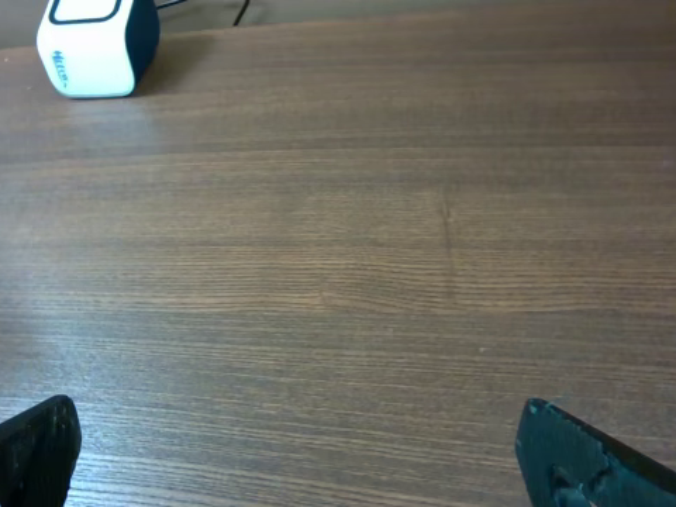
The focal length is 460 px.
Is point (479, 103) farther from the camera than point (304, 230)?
yes

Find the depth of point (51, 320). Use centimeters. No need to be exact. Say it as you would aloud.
twenty-six centimetres

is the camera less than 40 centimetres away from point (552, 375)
yes

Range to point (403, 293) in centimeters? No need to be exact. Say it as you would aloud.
twenty-seven centimetres

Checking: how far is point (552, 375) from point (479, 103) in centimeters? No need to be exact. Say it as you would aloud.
twenty-four centimetres

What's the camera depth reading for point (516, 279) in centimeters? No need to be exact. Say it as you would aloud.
twenty-seven centimetres

